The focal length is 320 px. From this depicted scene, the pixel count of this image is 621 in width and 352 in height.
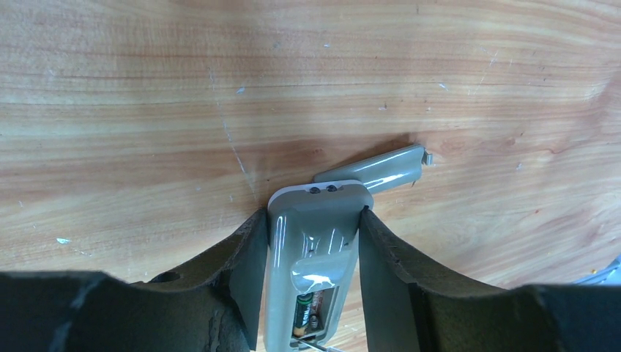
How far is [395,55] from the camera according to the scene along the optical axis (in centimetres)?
12.9

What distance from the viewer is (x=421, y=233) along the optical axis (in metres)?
0.218

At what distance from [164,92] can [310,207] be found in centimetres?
6.9

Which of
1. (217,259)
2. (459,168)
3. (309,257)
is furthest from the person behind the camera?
(459,168)

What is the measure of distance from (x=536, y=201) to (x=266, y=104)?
0.250m

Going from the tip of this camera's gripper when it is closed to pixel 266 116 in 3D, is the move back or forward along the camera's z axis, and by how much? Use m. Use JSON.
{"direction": "back", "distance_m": 0.026}

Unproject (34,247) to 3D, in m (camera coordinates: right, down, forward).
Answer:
(-0.105, 0.025, 0.116)

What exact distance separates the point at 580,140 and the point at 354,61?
0.690ft

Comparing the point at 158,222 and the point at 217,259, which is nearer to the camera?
the point at 217,259

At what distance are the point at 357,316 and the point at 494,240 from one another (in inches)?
5.35

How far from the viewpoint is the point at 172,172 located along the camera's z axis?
12.1 centimetres

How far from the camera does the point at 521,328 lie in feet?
0.125

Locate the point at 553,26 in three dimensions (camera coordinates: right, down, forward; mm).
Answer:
(117, -75, 154)

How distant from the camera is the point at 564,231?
1.080 feet

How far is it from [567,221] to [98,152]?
395mm

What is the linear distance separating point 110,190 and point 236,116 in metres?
0.053

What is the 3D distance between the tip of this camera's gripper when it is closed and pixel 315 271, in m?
0.028

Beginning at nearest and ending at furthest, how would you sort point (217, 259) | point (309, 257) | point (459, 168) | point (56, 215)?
1. point (217, 259)
2. point (56, 215)
3. point (309, 257)
4. point (459, 168)

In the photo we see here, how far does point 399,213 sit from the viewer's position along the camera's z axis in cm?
19.4

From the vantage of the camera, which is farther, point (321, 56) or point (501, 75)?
point (501, 75)

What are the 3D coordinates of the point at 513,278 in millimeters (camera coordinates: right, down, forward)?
(221, 111, 351)

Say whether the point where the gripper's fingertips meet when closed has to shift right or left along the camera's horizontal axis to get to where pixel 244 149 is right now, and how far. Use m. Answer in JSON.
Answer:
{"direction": "left", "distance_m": 0.027}

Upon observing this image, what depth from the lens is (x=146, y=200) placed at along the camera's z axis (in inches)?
4.87

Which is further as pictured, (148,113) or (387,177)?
(387,177)

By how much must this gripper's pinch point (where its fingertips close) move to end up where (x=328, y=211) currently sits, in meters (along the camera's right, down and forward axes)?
(0.007, -0.003, -0.013)

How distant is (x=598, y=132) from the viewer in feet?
0.770

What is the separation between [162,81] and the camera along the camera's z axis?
10.1cm
